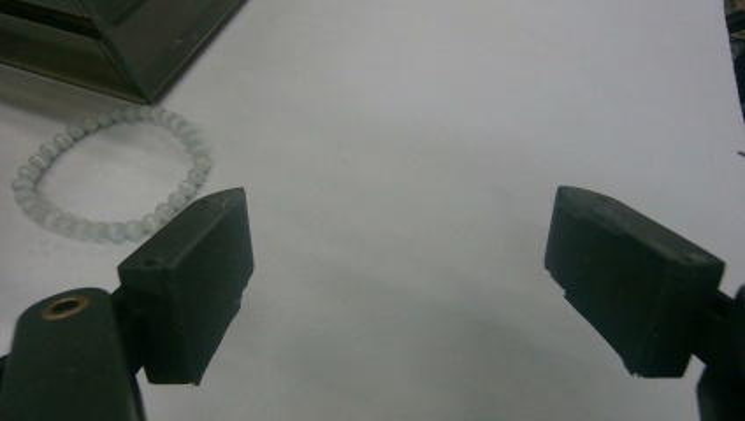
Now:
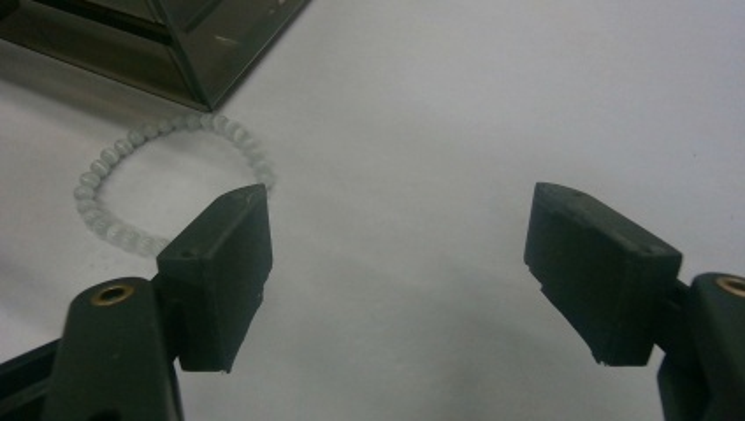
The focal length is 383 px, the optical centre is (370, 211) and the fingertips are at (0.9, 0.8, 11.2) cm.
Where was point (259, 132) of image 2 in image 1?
[198, 121]
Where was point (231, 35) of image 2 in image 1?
[165, 31]
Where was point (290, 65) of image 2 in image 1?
[229, 59]
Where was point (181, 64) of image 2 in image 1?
[113, 57]
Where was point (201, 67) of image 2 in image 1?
[135, 61]
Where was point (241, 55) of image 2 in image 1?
[179, 50]
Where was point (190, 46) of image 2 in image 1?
[120, 39]
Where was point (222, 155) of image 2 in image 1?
[161, 144]
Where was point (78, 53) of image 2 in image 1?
[13, 53]
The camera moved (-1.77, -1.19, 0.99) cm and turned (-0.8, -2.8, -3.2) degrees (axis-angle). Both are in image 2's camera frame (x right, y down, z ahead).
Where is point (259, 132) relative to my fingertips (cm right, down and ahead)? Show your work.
Match in image 1: (198, 121)
Lens distortion: small
With the camera's turn undone = (198, 121) rotated by (0.8, 2.8, 3.2) degrees = (225, 108)
Disparity in x = 225 - 259 = -34 px
Pixels from centre = 225 - 370 = -145 px
Depth = (focal length · move right - pixels from centre · move ahead) / disparity = (383 · (-1.77) - (-145) · 0.99) / (-34) = (-677.91 - (-143.55)) / (-34) = -534.36 / (-34) = 15.7 cm
Right of the camera = (x - centre x) · depth / focal length = (259 - 370) · 15.7 / 383 = -4.6 cm
Down from the camera = (y - centre y) · depth / focal length = (132 - 211) · 15.7 / 383 = -3.2 cm
From the fingertips = (right, down, depth) - fingertips = (-4.6, -3.2, 15.7) - (0.9, 0.8, 11.2) = (-5.5, -4.0, 4.5) cm
Between the fingers? no
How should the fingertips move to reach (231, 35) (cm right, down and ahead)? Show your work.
Match in image 1: (165, 31)
Lens distortion: small
With the camera's turn undone = (165, 31) rotated by (0.8, 2.8, 3.2) degrees = (197, 18)
Disparity in x = 197 - 231 = -34 px
Pixels from centre = 197 - 370 = -173 px
Depth = (focal length · move right - pixels from centre · move ahead) / disparity = (383 · (-1.77) - (-173) · 0.99) / (-34) = (-677.91 - (-171.27)) / (-34) = -506.64 / (-34) = 14.9 cm
Right of the camera = (x - centre x) · depth / focal length = (231 - 370) · 14.9 / 383 = -5.4 cm
Down from the camera = (y - centre y) · depth / focal length = (35 - 211) · 14.9 / 383 = -6.8 cm
From the fingertips = (right, down, depth) - fingertips = (-5.4, -6.8, 14.9) - (0.9, 0.8, 11.2) = (-6.3, -7.6, 3.7) cm
Between the fingers? no
